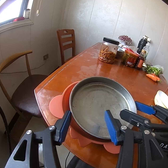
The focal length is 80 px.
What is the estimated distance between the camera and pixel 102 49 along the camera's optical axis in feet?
1.361

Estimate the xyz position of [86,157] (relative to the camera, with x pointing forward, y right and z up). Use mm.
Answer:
(101, 2, -132)

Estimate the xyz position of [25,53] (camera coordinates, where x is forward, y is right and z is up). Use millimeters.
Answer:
(596, -574, 314)

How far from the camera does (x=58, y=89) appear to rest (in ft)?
0.745

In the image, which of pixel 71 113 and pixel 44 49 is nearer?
pixel 71 113

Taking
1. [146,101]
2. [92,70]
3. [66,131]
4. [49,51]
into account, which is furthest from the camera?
[49,51]

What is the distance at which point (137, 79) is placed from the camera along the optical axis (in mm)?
362

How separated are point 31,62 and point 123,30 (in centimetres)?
134.5

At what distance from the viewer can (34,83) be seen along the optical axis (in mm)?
685

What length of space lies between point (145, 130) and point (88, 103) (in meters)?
0.112

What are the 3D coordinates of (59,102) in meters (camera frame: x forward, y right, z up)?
(0.140, -0.045, -0.032)

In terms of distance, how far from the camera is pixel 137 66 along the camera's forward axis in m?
0.469

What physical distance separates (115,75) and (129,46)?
526 mm

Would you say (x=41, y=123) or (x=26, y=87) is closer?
(x=26, y=87)

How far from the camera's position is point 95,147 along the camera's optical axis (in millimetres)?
119

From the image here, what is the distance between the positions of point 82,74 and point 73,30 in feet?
3.888

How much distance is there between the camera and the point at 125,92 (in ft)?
0.566

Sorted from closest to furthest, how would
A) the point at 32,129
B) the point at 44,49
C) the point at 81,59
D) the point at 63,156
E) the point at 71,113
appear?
1. the point at 71,113
2. the point at 81,59
3. the point at 63,156
4. the point at 32,129
5. the point at 44,49

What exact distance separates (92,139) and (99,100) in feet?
0.264

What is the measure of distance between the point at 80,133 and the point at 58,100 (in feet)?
0.231

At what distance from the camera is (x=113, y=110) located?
0.151 m

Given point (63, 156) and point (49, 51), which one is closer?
point (63, 156)

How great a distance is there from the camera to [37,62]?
3.189 feet
